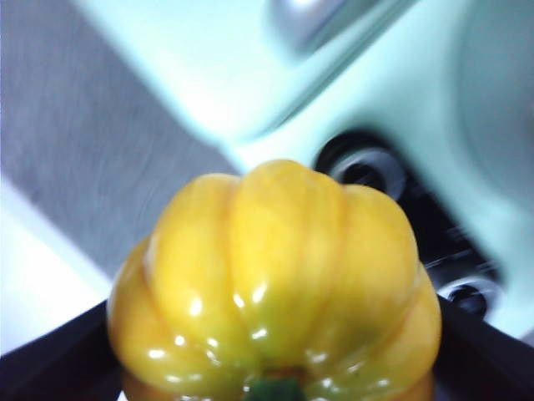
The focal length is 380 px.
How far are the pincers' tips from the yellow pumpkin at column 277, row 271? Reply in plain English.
From the fingertips, the distance to the yellow pumpkin at column 277, row 271 comes to 5.5 centimetres.
